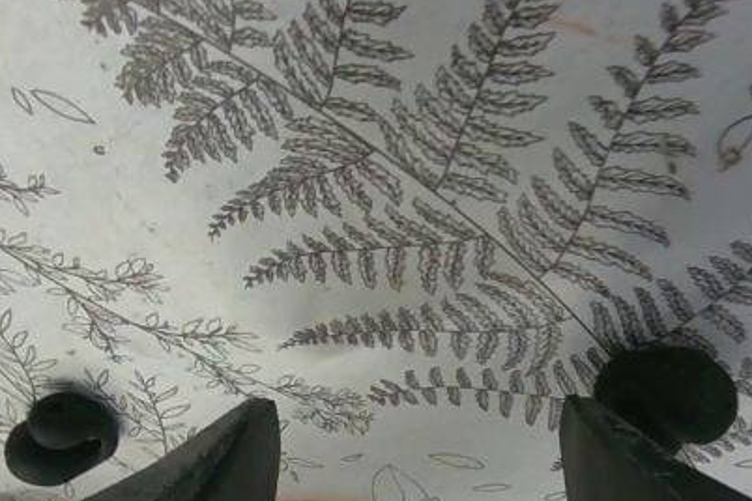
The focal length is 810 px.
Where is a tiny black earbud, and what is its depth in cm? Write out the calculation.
Location: (66, 440)
Edges: (8, 466), (109, 409)
Apparent size = sqrt((109 - 8)^2 + (466 - 409)^2) = 116 px
Actual size: about 2.6 cm
Distance = focal length * actual size / apparent size = 810 * 2.6 / 116 = 18.2 cm
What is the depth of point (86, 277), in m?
0.151
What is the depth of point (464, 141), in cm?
11.7
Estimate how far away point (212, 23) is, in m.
0.108
